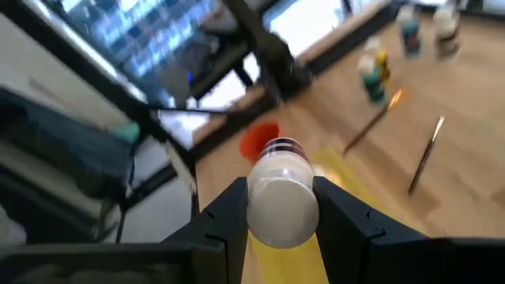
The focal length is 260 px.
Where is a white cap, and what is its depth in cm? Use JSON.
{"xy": [282, 206], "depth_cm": 9.1}
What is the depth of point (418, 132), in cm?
44.1
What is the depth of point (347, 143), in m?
0.51
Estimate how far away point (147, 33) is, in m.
3.36
